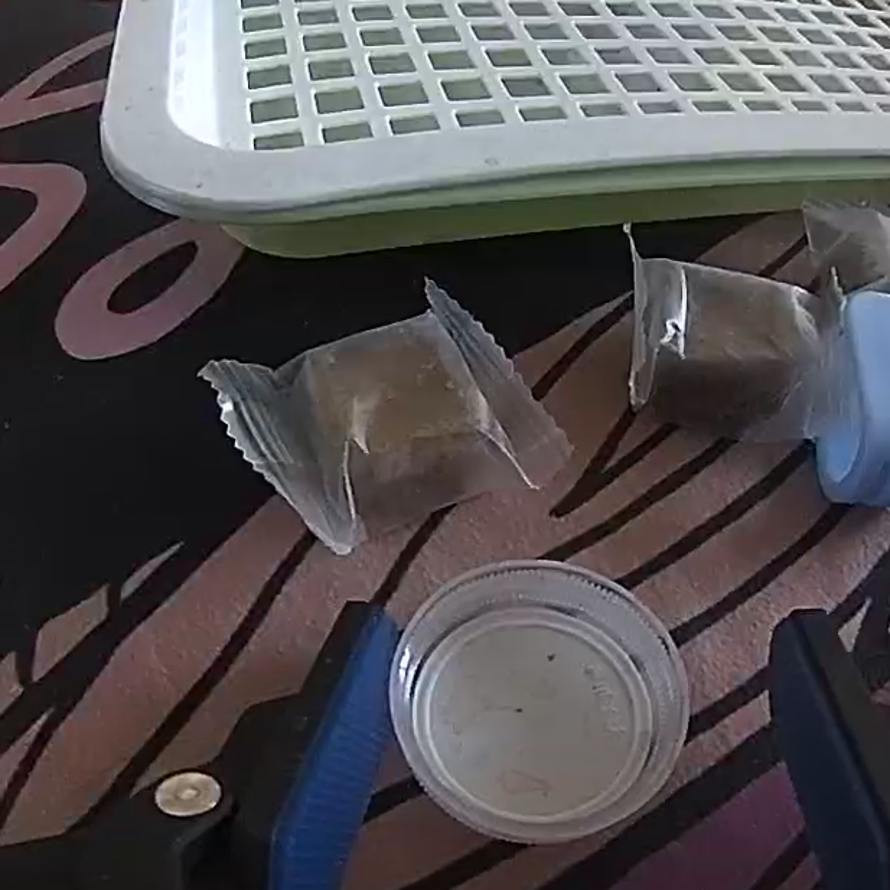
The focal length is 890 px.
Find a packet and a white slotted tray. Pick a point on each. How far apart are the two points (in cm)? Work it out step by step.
Packet: pixel (384, 427), depth ≈ 13.3 cm
White slotted tray: pixel (432, 10), depth ≈ 24.0 cm
Gap across the image ≈ 11.8 cm
Depth gap = 24.0 − 13.3 = 10.7 cm
Total distance = √(gap across the image² + depth gap²) = √(11.8² + 10.7²) = 15.9 cm
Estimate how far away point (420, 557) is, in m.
0.140
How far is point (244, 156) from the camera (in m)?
0.141
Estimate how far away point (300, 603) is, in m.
0.130
